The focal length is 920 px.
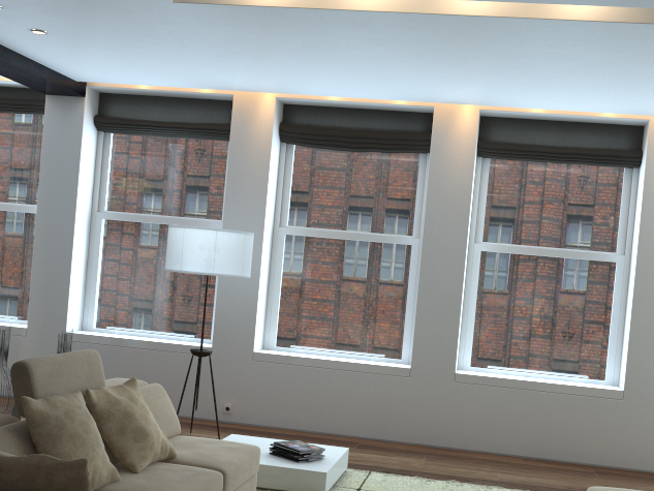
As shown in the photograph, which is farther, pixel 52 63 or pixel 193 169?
pixel 193 169

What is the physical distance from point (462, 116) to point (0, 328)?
188 inches

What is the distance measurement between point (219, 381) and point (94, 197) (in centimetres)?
224

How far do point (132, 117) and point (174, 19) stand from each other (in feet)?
10.2

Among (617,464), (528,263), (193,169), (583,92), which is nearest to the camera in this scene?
(583,92)

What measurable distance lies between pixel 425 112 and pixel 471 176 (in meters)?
0.80

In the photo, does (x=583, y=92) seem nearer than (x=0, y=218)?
Yes

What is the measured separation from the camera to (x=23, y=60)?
7626 millimetres

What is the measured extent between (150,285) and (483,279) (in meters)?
3.19

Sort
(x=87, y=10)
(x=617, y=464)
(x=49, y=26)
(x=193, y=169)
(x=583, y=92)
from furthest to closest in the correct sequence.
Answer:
1. (x=193, y=169)
2. (x=617, y=464)
3. (x=583, y=92)
4. (x=49, y=26)
5. (x=87, y=10)

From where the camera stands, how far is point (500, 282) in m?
8.30

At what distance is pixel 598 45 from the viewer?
18.5 ft

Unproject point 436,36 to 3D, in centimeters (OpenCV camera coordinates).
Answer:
(69, -130, 580)

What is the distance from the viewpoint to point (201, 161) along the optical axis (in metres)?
8.91

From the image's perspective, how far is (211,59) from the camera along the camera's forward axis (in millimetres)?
7081

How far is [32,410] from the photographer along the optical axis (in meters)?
3.98

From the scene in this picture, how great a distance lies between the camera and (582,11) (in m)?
5.16

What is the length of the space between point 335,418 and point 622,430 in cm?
251

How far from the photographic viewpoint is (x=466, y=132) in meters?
8.08

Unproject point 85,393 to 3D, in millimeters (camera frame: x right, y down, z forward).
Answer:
(-1207, 739, 4583)

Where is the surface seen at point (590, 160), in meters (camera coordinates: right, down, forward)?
(2.34, -0.75, 8.11)

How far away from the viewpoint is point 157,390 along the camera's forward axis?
5567 mm

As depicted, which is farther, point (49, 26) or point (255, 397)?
point (255, 397)
